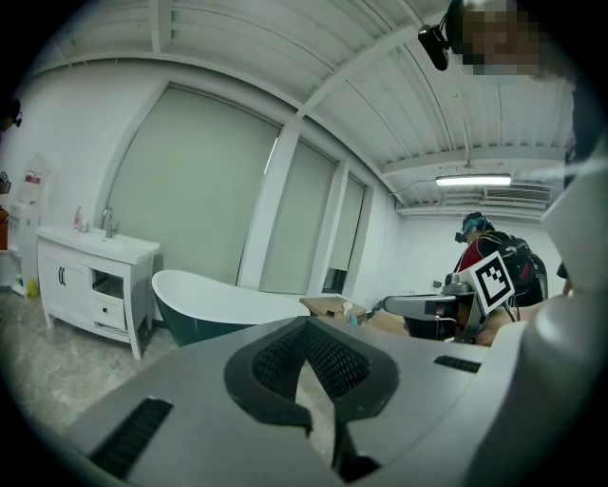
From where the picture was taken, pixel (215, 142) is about 4 ft away.
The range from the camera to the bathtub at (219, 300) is 4 ft.
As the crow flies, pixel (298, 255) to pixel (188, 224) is 4 ft.
